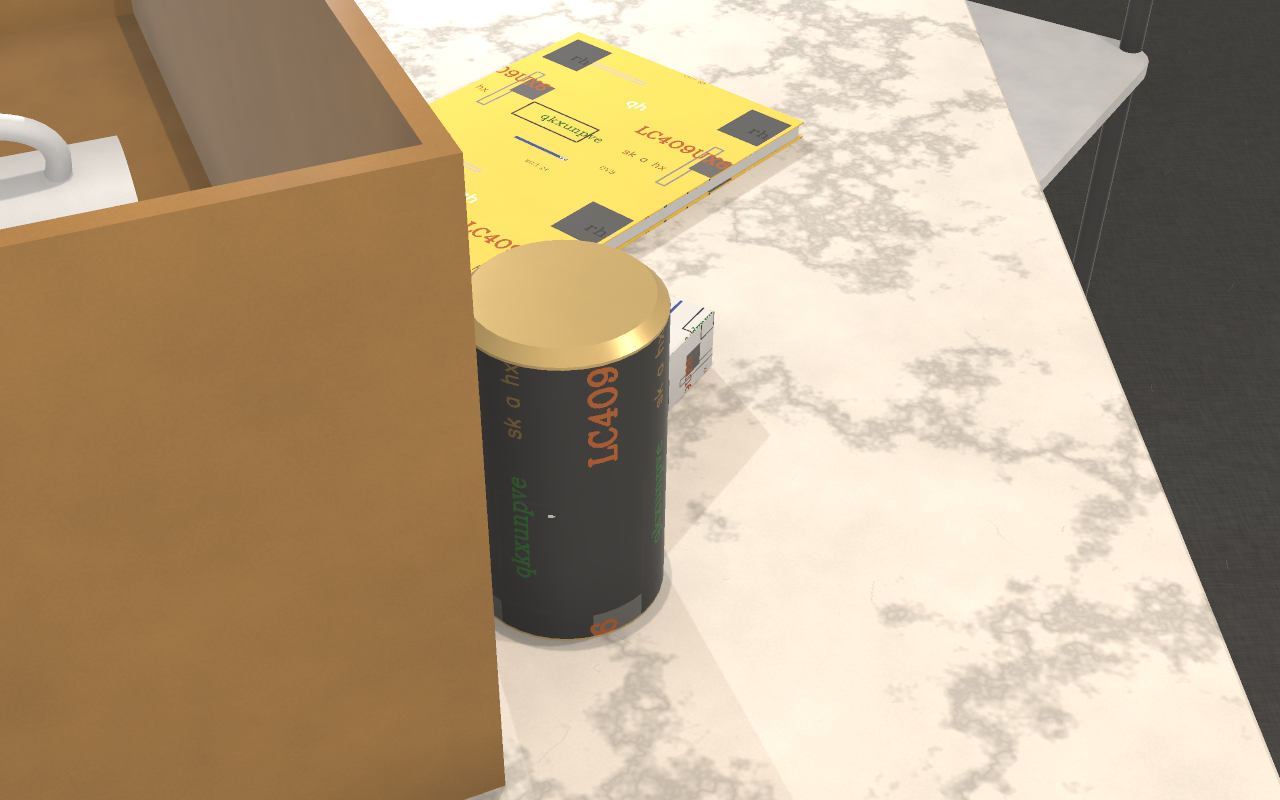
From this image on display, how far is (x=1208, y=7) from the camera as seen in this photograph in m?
3.16

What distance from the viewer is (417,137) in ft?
1.16

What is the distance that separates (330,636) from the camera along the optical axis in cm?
41.6

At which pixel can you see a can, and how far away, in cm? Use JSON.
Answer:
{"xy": [573, 434], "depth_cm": 47.0}

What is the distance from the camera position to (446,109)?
2.636 feet

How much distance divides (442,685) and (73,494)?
129 millimetres

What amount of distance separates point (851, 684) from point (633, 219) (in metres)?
0.28

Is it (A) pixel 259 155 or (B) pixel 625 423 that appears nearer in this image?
(B) pixel 625 423

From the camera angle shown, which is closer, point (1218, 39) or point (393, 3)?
point (393, 3)

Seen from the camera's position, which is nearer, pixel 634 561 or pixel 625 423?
pixel 625 423

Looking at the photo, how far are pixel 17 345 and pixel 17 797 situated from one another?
138mm

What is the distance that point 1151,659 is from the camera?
52.7cm

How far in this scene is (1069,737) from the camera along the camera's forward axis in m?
0.50

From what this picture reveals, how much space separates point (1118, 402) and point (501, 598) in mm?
271

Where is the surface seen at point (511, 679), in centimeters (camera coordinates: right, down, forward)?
(-4.2, 9.2, 51.7)

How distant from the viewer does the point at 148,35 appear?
855 mm

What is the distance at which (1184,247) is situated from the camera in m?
2.47

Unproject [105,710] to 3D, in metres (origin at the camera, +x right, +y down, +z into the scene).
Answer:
(-0.135, 0.078, 0.398)
